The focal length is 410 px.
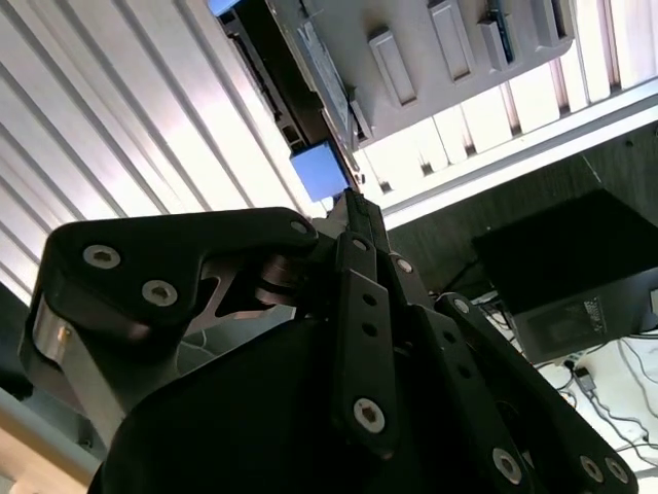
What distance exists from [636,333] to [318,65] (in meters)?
1.189

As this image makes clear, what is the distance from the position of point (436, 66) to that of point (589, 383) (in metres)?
1.685

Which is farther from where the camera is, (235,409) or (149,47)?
(149,47)

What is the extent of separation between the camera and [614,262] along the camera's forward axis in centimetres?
99.4

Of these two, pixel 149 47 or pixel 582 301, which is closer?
pixel 149 47

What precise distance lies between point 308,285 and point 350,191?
63 mm

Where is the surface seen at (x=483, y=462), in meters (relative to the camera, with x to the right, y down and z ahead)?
(0.025, 0.034, 0.064)

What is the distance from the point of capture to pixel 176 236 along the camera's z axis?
3.46 inches

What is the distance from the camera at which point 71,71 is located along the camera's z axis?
0.326m

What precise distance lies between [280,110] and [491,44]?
0.187 m

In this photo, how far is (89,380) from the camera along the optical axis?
7.0 cm

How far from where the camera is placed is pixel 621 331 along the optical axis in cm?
103.1

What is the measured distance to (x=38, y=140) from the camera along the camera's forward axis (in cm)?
35.5

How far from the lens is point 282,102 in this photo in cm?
18.5

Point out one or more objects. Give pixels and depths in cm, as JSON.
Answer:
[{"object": "disk", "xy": [321, 170], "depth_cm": 19.7}]

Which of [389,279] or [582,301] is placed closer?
[389,279]

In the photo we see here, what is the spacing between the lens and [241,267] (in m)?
0.099

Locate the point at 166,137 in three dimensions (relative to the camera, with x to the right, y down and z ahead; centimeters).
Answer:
(-14.1, -9.3, 35.2)
